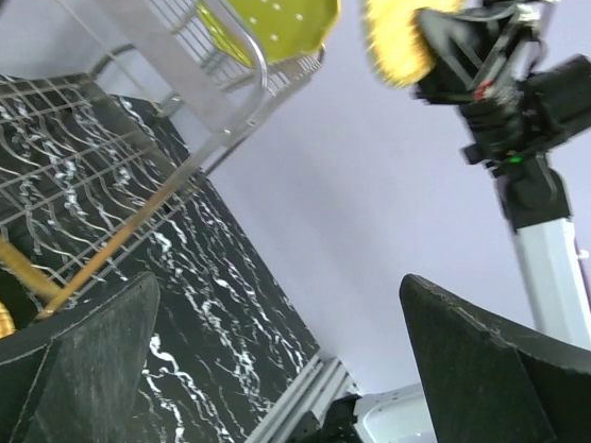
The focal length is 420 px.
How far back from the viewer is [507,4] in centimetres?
38.7

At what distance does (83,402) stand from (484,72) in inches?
15.06

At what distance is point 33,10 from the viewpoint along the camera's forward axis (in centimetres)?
60.4

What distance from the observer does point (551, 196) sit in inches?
17.07

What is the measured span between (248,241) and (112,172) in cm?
34.2

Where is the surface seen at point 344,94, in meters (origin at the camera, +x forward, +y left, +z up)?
(0.872, -0.103, 0.266)

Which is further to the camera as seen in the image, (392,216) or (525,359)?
(392,216)

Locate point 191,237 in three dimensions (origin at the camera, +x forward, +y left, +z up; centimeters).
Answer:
(80.7, 20.3, -3.1)

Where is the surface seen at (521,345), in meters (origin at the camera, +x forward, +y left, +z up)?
(0.083, -0.045, -0.025)

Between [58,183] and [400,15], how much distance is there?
21.72 inches

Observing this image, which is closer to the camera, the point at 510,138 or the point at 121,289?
the point at 121,289

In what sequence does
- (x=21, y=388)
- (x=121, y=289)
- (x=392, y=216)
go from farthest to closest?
(x=392, y=216) → (x=121, y=289) → (x=21, y=388)

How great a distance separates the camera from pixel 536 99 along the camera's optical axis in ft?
1.359

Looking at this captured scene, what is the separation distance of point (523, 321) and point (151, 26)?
2.711ft

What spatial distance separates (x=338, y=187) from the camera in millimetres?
906

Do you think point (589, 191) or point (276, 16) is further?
point (589, 191)

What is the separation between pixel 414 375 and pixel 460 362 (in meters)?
0.891

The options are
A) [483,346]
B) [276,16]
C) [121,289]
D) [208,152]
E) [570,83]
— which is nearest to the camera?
[483,346]

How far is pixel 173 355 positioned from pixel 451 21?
0.546 metres

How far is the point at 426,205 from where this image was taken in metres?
0.845

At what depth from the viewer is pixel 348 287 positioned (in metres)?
0.930

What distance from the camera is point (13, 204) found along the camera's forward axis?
1.794 feet

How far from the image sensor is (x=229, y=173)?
3.256 feet
